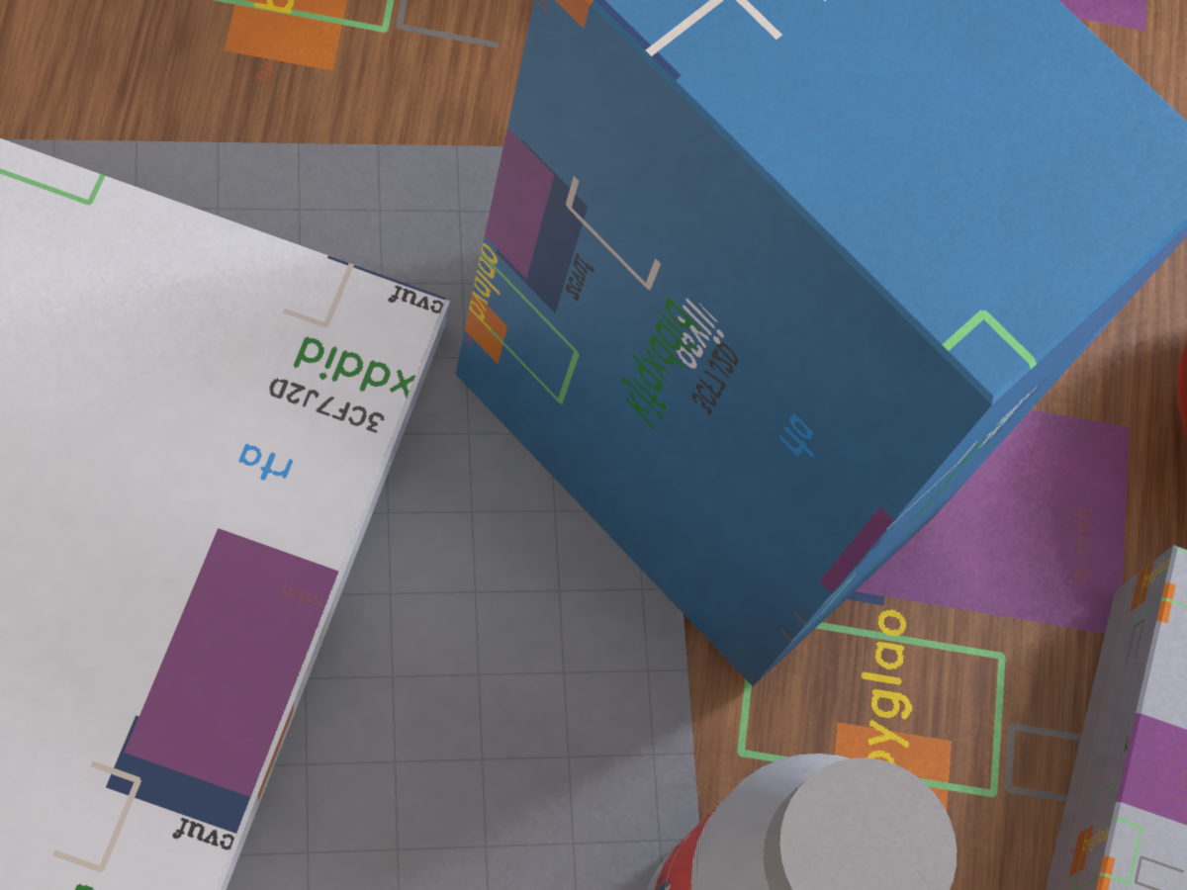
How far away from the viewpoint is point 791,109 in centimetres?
32.4

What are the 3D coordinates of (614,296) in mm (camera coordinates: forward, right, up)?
(389, 4, 27)

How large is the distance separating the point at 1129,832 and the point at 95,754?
0.679 ft

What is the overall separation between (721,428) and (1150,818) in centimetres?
12.6

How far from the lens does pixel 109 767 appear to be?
428 mm

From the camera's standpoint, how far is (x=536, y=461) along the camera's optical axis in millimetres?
479

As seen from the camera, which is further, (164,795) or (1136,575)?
(1136,575)

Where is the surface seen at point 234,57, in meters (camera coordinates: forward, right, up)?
(0.506, -0.084, 0.091)

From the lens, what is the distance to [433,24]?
51.7 centimetres

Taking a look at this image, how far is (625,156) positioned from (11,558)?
0.552 ft

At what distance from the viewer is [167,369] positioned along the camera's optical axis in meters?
0.459

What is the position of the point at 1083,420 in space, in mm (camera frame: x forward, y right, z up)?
(504, 115, 6)

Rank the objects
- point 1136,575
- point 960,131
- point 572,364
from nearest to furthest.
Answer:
point 960,131 < point 572,364 < point 1136,575

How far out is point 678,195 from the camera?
345 millimetres

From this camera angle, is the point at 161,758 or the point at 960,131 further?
the point at 161,758

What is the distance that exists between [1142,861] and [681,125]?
0.633ft

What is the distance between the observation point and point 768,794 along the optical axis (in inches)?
14.89

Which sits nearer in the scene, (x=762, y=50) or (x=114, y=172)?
(x=762, y=50)

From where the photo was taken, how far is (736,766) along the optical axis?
46.3cm

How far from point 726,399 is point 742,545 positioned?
4.8 cm

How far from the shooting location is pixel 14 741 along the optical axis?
427 mm

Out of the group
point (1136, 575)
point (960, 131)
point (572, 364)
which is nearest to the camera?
point (960, 131)

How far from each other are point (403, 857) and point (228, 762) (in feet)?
0.138
